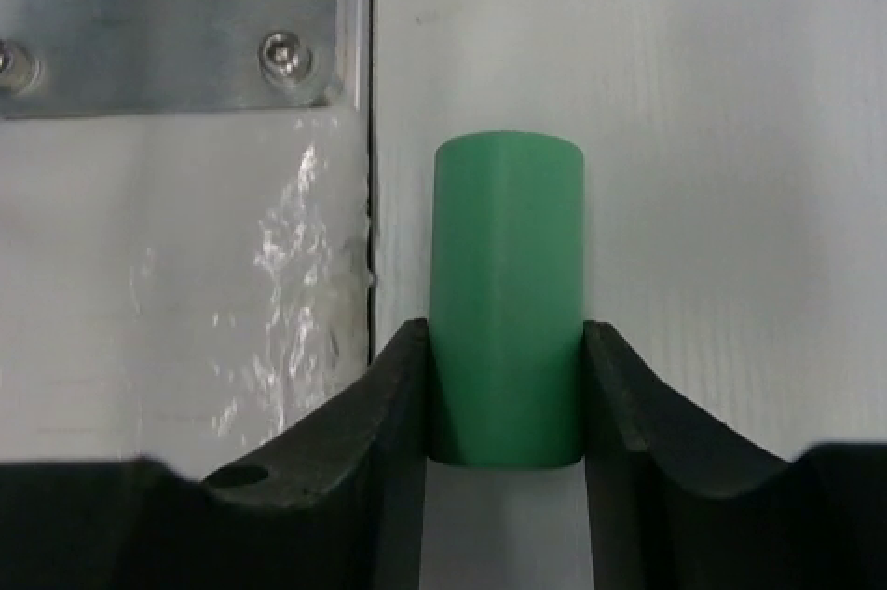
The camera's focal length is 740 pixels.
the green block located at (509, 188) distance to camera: 135 millimetres.
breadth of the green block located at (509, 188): 28 millimetres.
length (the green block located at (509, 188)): 60 millimetres.
